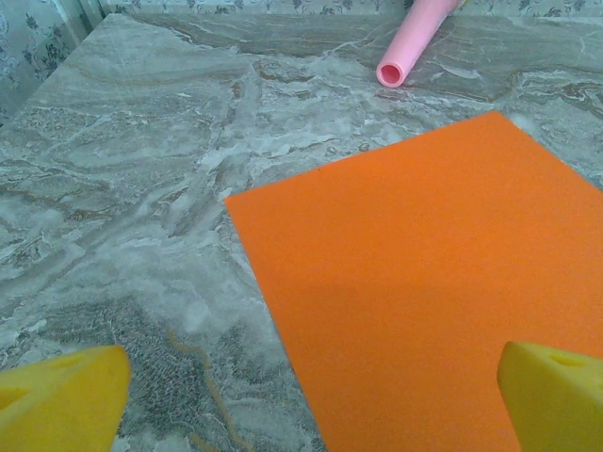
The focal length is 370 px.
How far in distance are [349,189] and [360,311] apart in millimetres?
76

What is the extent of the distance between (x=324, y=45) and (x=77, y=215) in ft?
0.78

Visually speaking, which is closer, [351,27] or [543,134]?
[543,134]

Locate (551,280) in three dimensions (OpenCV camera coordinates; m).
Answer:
(0.117, 0.026, 0.175)

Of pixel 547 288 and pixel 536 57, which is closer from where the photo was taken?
pixel 547 288

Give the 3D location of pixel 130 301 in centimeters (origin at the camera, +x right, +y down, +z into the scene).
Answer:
(-8.4, 3.6, 17.5)

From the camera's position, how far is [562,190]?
209 mm

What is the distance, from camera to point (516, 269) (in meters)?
0.18

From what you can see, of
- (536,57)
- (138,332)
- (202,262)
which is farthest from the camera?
(536,57)

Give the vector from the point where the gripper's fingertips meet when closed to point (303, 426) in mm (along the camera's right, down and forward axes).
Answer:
(-2, 41, 48)

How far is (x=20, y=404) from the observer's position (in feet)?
0.21

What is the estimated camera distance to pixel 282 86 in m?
0.28

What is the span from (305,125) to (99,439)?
212 millimetres

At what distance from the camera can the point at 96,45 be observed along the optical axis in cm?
33.6

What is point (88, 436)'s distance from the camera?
78 mm

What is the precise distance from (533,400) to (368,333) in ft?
0.28

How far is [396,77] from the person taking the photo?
27.8cm

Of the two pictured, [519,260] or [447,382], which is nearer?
[447,382]

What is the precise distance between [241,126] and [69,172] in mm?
114

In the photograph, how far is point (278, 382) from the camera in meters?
0.15

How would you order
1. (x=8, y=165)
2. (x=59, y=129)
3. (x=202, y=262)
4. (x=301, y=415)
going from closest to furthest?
(x=301, y=415)
(x=202, y=262)
(x=8, y=165)
(x=59, y=129)

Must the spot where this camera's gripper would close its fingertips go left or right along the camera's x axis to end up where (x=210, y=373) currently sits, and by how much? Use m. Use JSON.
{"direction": "left", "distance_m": 0.041}

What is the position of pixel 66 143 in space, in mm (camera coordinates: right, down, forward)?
(-164, -57, 250)

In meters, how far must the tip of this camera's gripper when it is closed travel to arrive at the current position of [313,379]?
0.06

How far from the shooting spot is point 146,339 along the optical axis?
164mm

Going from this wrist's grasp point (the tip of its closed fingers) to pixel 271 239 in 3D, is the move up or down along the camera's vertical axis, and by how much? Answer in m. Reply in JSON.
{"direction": "up", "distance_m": 0.028}

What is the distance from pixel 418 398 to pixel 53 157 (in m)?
0.26
